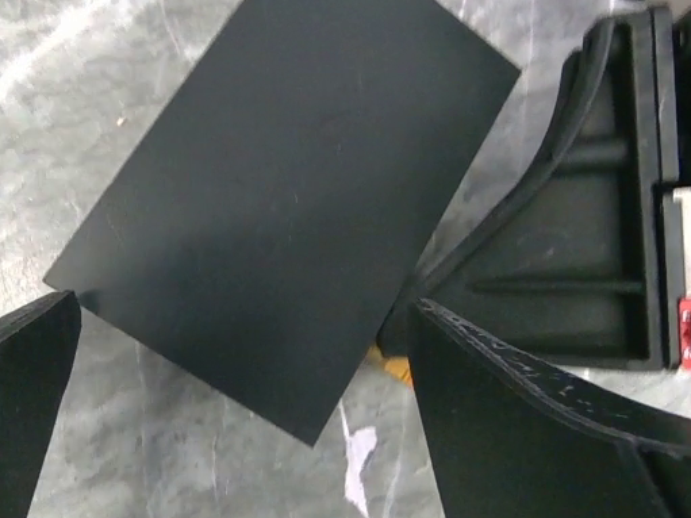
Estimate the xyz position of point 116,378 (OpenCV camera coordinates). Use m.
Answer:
(-0.077, 0.040, 0.190)

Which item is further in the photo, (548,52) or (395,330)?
(548,52)

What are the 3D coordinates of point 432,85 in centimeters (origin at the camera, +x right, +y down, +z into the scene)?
(3.0, -6.2, 21.3)

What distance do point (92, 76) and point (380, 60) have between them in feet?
0.332

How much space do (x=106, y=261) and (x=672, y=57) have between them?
16.6cm

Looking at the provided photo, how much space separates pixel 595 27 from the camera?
0.170m

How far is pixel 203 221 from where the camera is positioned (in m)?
0.178

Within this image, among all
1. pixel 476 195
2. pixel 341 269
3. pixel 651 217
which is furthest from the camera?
pixel 476 195

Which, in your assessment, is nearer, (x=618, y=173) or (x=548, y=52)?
(x=618, y=173)

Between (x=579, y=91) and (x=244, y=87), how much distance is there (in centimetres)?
10.0

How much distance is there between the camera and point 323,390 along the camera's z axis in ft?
0.624

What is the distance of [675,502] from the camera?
0.059 m

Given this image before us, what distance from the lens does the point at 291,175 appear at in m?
0.190

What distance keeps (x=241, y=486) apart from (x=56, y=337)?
102 mm

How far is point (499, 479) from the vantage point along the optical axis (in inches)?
3.87

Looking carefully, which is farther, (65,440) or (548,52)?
(548,52)

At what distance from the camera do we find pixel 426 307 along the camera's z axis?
0.465 ft

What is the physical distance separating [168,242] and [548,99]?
7.07 inches

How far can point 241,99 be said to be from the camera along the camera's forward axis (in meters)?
0.186

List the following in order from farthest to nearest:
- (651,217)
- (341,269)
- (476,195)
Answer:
(476,195) → (341,269) → (651,217)

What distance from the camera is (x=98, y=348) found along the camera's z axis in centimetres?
18.8

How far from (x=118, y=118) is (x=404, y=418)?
15.4 cm

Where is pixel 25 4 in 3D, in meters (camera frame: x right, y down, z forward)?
(-0.110, -0.087, 0.184)
